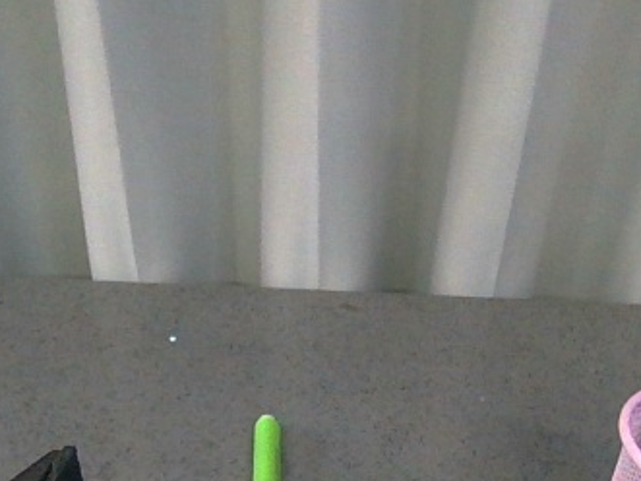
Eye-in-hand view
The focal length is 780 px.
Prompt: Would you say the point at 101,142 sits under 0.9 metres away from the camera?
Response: Yes.

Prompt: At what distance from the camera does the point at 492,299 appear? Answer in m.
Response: Approx. 0.661 metres.

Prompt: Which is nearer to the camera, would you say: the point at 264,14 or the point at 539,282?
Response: The point at 264,14.

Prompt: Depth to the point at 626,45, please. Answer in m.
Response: Approx. 0.598 metres.

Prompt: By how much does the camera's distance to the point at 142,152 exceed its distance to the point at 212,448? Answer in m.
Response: Approx. 0.131 metres.

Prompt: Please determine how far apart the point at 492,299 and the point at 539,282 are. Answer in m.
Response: Approx. 0.050 metres.

